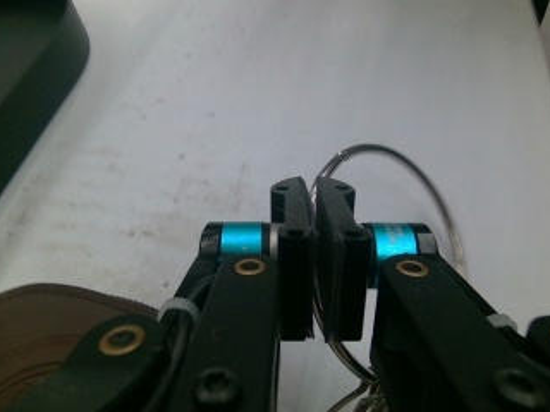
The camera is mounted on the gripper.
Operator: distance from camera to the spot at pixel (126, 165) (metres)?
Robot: Somewhere near 0.192 metres.
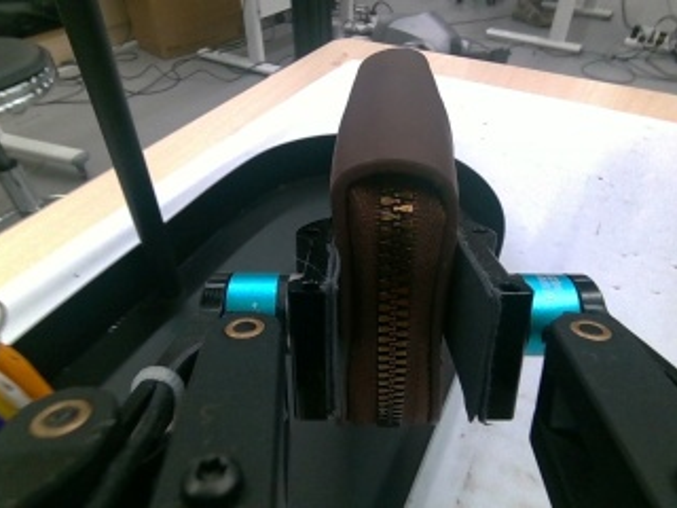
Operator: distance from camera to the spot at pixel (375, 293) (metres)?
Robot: Somewhere near 0.089 metres.
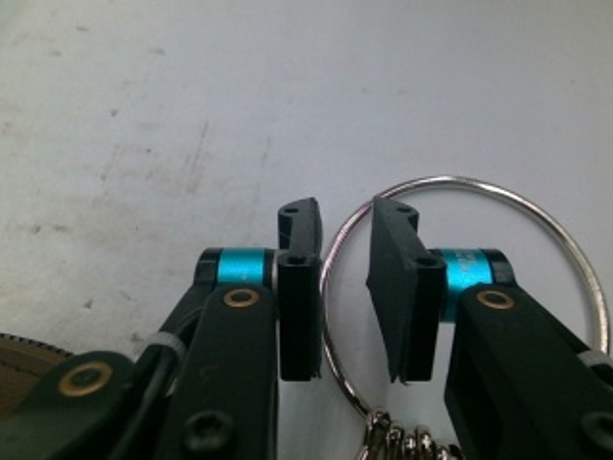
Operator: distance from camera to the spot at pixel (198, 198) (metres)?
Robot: Somewhere near 0.135 metres.
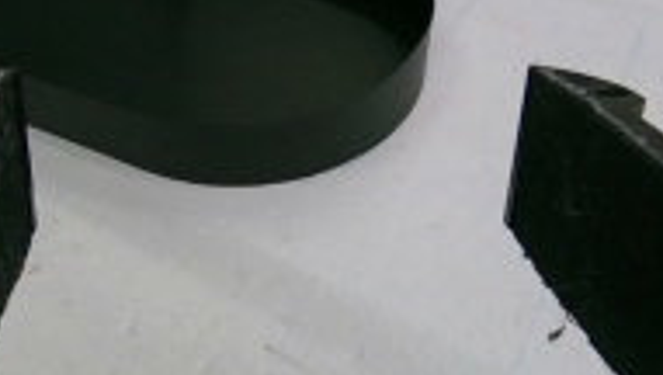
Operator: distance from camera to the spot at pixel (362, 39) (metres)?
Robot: Somewhere near 0.333 metres.
